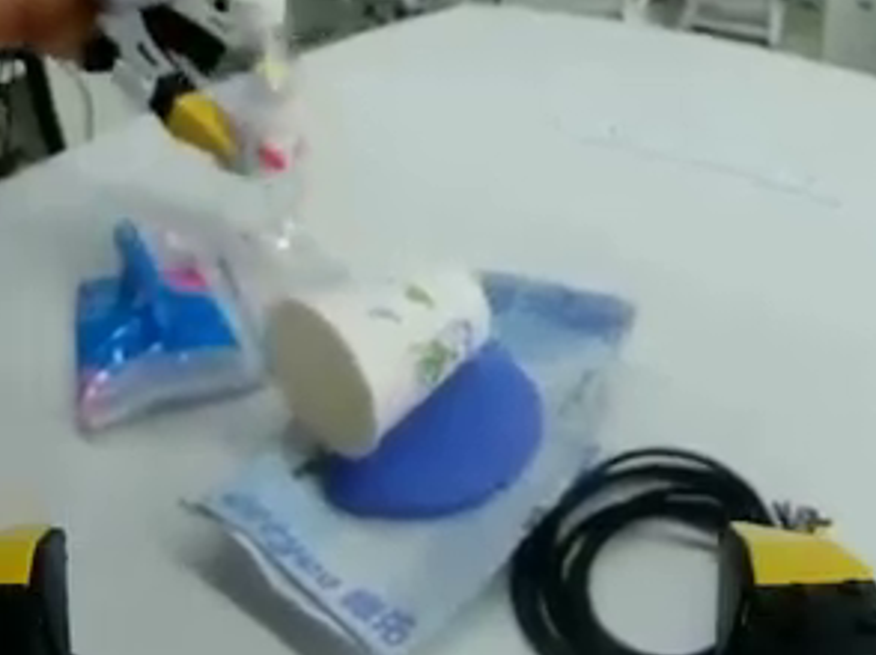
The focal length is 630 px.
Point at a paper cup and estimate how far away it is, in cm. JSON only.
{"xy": [356, 349], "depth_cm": 23.2}
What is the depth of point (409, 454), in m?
0.260
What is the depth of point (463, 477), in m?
0.246
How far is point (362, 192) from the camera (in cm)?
50.6
